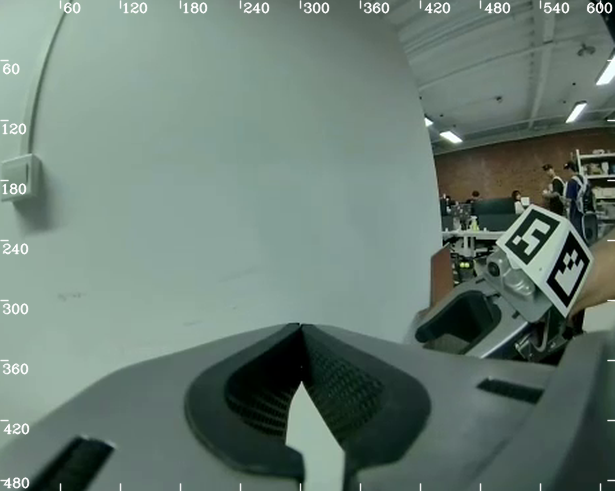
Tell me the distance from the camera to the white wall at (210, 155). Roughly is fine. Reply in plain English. I'd say 473mm.
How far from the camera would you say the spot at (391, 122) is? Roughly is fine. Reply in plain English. I'd estimate 1003mm.
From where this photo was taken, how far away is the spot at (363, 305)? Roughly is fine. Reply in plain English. Depth: 888mm.
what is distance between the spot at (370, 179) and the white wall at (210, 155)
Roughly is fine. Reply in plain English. Estimated: 695mm.
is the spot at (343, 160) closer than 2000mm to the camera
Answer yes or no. yes
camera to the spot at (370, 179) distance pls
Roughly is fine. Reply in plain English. 881mm or so.
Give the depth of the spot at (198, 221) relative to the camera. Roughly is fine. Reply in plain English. Roughly 471mm from the viewpoint.
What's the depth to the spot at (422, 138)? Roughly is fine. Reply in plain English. I'd say 1278mm.
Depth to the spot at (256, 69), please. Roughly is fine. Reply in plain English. Roughly 518mm from the viewpoint.
